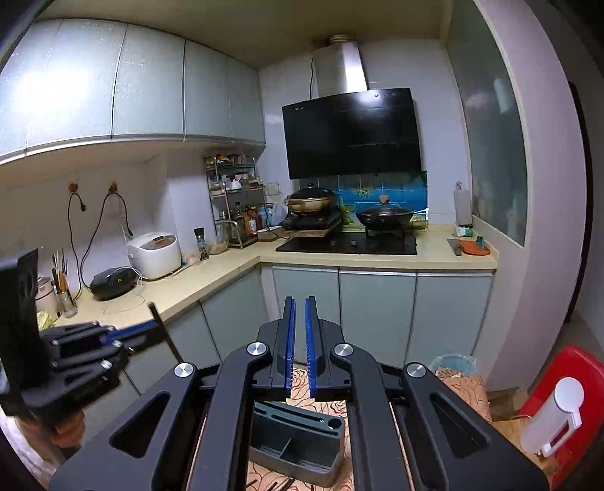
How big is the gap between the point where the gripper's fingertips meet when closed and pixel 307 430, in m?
0.230

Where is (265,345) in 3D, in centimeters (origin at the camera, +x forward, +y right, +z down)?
(7.9, -1.3, 3.5)

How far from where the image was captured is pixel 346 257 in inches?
41.70

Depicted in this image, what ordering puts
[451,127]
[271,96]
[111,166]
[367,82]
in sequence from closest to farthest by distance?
[111,166]
[451,127]
[367,82]
[271,96]

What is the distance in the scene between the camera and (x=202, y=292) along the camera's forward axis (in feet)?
2.889

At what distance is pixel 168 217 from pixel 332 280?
0.980m

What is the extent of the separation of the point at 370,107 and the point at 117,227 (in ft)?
5.422

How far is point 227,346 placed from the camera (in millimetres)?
1022

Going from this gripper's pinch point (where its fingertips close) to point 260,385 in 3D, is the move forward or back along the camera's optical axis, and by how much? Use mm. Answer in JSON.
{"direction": "back", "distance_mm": 64}

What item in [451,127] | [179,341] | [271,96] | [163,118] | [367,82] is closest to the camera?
[179,341]

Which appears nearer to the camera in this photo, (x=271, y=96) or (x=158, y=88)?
(x=158, y=88)

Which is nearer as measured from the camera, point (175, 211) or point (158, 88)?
point (158, 88)

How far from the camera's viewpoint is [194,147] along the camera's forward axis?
1165 mm

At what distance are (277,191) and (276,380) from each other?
1.718m

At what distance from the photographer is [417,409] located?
0.048m

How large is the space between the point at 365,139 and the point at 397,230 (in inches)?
22.35

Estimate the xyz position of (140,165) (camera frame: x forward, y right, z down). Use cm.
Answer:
(115.1, -100.7, -52.2)

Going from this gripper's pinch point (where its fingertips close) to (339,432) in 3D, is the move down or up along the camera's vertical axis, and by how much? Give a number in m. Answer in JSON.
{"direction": "down", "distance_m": 0.201}

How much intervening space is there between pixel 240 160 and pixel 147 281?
1001mm

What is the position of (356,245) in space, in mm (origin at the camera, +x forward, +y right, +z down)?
(1197, 296, -11)

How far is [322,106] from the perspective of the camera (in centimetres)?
126.9

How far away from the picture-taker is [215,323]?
96.4cm

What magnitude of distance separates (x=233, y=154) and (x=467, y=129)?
1.540m

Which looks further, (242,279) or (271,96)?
(271,96)

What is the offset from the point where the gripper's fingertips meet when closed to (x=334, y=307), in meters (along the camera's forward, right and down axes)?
(1.019, 0.174, 0.266)

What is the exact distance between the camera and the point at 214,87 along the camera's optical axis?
1103 mm

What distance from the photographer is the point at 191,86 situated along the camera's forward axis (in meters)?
0.949
